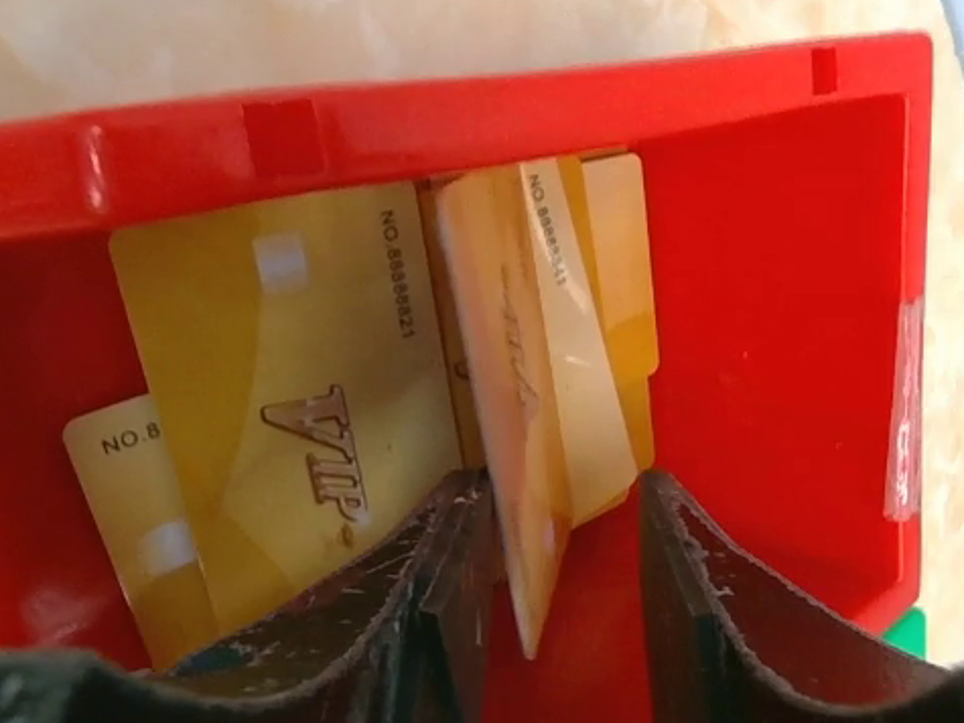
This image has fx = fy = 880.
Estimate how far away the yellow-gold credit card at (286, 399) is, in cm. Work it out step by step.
True span ~ 5.3 cm
Opposite edges: (165, 434), (443, 356)
Span in pixels = sqrt((443 - 165)**2 + (434 - 356)**2) = 289 px
Depth = focal length * true span / span in pixels = 880 * 5.3 / 289 = 16.1 cm
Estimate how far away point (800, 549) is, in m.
0.199
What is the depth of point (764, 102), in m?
0.129
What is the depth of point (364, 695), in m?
0.068
